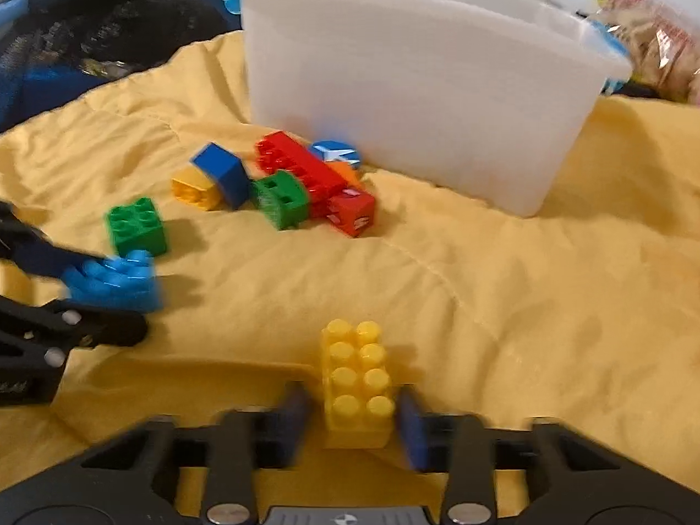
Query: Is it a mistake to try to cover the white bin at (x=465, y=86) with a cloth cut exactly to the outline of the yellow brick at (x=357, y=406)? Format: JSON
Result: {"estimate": "yes"}
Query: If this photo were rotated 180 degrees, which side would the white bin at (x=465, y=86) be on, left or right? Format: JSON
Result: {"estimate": "left"}
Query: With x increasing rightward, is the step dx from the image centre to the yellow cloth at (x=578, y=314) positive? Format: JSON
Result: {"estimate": "yes"}
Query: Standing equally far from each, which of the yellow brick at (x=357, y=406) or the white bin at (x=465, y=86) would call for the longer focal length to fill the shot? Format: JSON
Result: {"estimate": "the yellow brick"}
